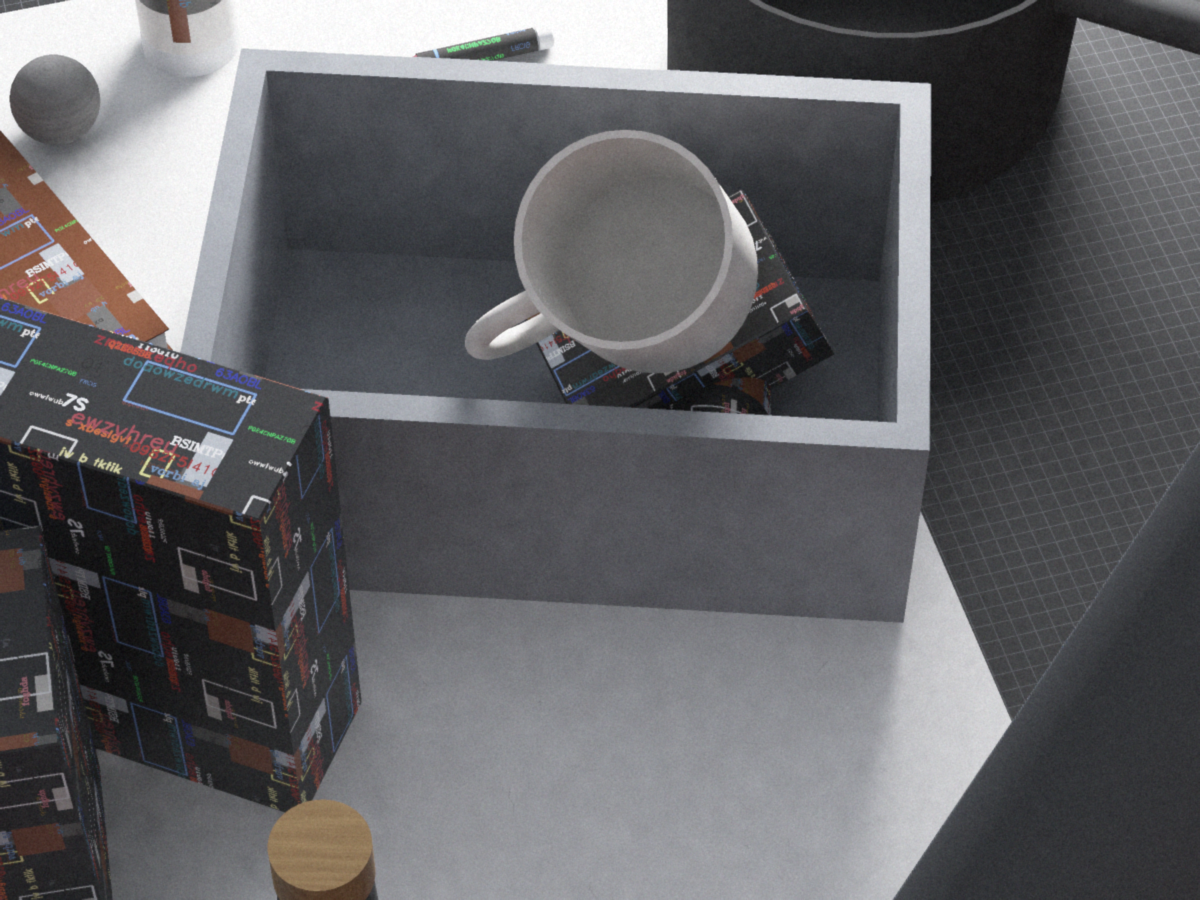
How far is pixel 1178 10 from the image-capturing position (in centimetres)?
131.5

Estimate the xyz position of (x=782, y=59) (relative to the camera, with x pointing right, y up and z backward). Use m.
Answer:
(0.082, 0.176, -1.346)

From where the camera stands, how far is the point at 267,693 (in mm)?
1138

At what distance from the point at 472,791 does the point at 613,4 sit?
1.505 feet

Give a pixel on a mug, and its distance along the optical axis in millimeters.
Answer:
(626, 257), 1259 millimeters

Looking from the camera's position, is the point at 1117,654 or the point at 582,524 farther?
the point at 582,524

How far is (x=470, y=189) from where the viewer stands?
1348mm

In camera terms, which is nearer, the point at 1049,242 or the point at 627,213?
the point at 627,213

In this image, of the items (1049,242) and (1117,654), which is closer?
(1117,654)

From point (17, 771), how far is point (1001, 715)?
419 millimetres

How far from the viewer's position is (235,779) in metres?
1.20

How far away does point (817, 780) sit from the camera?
4.001 feet

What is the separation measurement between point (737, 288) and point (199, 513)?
254 millimetres

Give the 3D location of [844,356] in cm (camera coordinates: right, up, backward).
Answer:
(11.0, 4.2, -135.1)

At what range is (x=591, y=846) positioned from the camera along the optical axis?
1.20 meters

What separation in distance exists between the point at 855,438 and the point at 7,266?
42.4 centimetres

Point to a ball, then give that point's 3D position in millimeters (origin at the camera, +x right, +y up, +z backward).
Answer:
(54, 99), at (-255, 164, -1400)

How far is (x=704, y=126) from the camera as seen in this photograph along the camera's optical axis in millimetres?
1305

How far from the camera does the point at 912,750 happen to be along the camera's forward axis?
4.030 feet
